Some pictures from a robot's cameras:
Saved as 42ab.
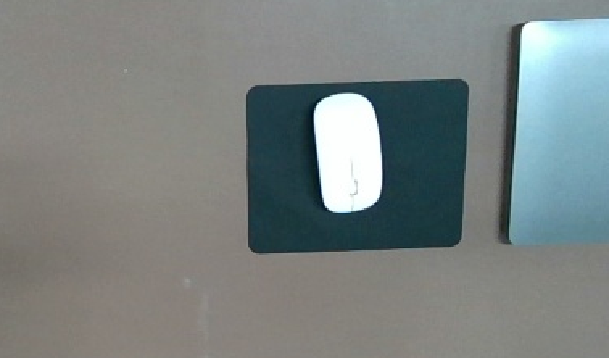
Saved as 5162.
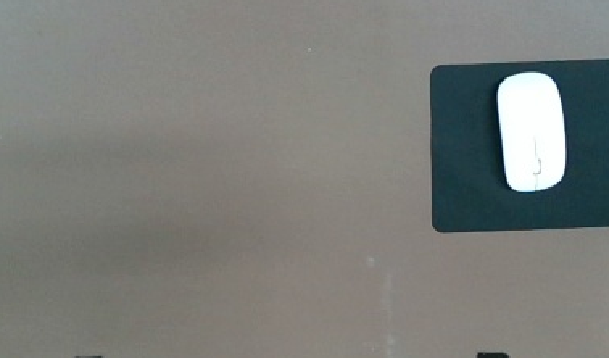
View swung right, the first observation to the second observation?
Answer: no
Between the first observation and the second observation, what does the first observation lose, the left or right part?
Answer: left
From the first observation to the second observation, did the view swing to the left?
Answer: yes
